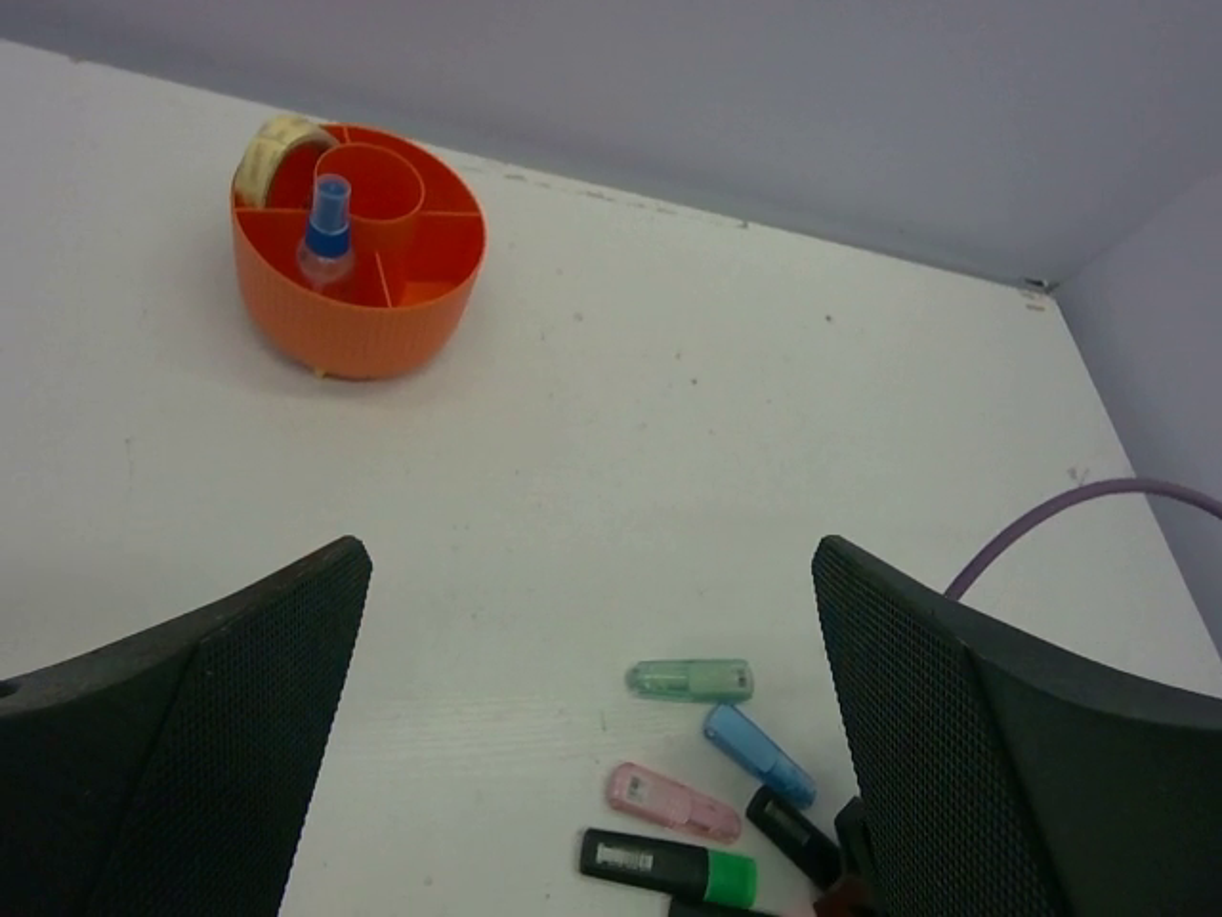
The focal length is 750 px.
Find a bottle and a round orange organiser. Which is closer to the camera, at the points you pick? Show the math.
Bottle: pixel (325, 253), depth ~ 39.4 cm
Round orange organiser: pixel (379, 325), depth ~ 43.5 cm
Comparison: 39.4 < 43.5
Answer: bottle
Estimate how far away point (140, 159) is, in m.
0.52
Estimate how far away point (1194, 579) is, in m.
0.75
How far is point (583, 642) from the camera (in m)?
0.47
